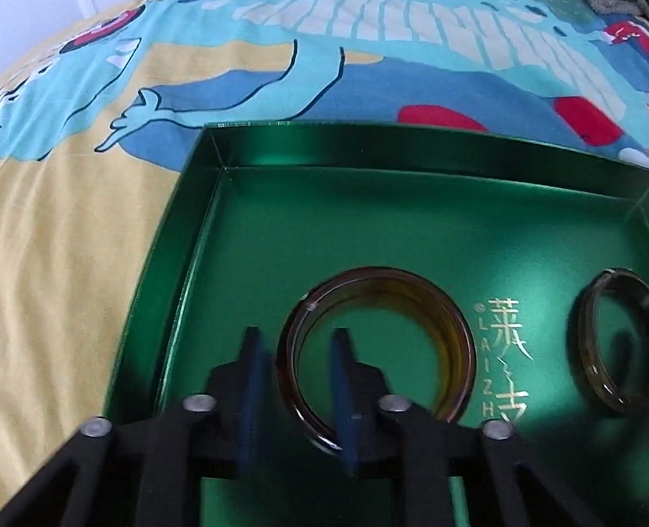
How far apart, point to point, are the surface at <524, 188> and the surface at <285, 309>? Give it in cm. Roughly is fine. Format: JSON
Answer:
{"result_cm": 15}
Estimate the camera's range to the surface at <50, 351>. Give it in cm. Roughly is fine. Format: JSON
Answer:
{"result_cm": 13}
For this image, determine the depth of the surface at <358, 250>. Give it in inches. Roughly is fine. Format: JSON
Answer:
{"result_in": 6}
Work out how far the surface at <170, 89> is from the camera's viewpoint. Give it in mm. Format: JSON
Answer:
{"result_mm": 242}
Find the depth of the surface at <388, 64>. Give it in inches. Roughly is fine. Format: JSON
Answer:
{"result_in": 9}
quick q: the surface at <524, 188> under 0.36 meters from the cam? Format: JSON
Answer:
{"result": true}
